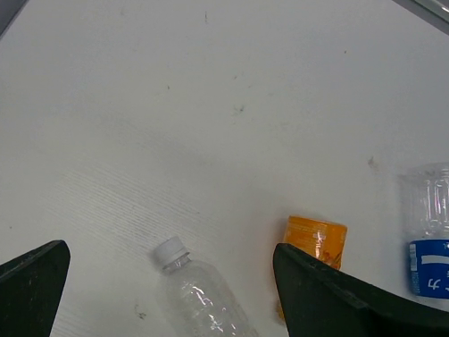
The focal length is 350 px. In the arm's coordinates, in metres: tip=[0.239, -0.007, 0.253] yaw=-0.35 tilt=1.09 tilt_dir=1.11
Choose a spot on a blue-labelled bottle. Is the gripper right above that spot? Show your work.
Blue-labelled bottle: at (436, 206)
Where the gripper would land: (134, 265)
Error right in the image ~ 0.358 m
Error up in the image ~ 0.075 m
Image right, in the arm's axes = (cos(yaw), sin(yaw)) = (cos(-0.35), sin(-0.35)) = (0.939, -0.343)
Image up, in the arm's axes = (-sin(yaw), cos(yaw)) = (0.343, 0.939)
Move = error right * image right + error up * image up = 0.358 * (0.939, -0.343) + 0.075 * (0.343, 0.939) = (0.362, -0.052) m
New position = tip + move = (0.239, -0.007) + (0.362, -0.052) = (0.601, -0.059) m
Length of the move = sqrt(0.362**2 + (-0.052)**2) = 0.366 m
Lined up (within 0.02 m)? 0.366 >= 0.02, so no
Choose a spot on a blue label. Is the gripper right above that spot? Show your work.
Blue label: at (440, 262)
Where the gripper would land: (134, 265)
Error right in the image ~ 0.345 m
Error up in the image ~ 0.007 m
Image right, in the arm's axes = (cos(yaw), sin(yaw)) = (cos(-0.35), sin(-0.35)) = (0.939, -0.343)
Image up, in the arm's axes = (-sin(yaw), cos(yaw)) = (0.343, 0.939)
Move = error right * image right + error up * image up = 0.345 * (0.939, -0.343) + 0.007 * (0.343, 0.939) = (0.326, -0.112) m
New position = tip + move = (0.239, -0.007) + (0.326, -0.112) = (0.565, -0.119) m
Length of the move = sqrt(0.326**2 + (-0.112)**2) = 0.345 m
Lined up (within 0.02 m)? 0.345 >= 0.02, so no
